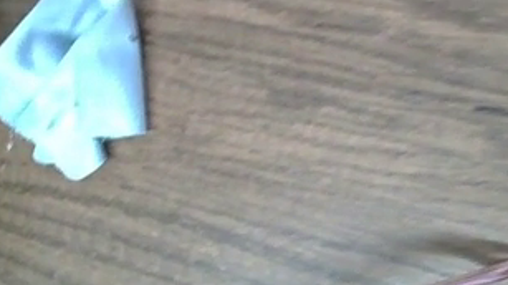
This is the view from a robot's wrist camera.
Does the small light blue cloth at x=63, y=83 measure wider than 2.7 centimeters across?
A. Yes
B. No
A

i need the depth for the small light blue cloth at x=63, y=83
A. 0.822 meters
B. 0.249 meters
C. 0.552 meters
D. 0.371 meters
B

